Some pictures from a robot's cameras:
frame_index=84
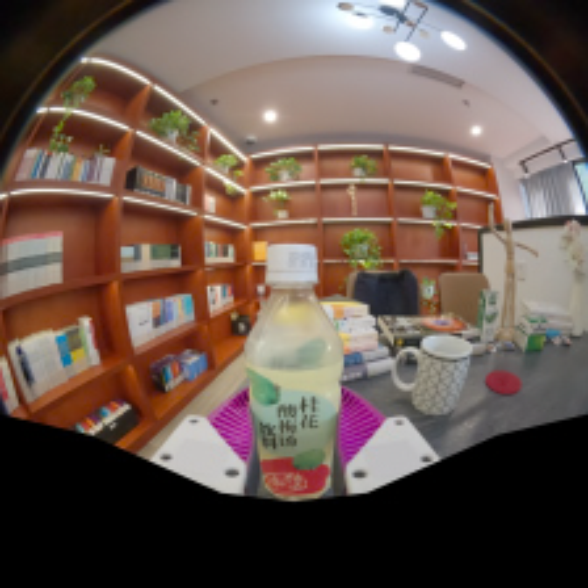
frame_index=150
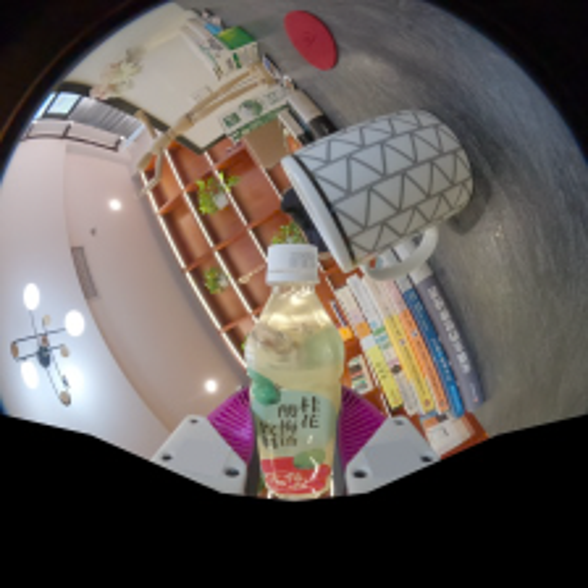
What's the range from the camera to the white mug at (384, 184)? ~0.09m
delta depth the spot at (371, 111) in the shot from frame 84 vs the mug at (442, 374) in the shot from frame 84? ~1.38m
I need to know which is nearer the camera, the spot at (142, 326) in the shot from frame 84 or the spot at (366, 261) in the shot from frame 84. the spot at (142, 326) in the shot from frame 84
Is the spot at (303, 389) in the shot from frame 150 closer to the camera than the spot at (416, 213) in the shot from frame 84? yes
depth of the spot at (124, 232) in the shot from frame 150 ~1.85m
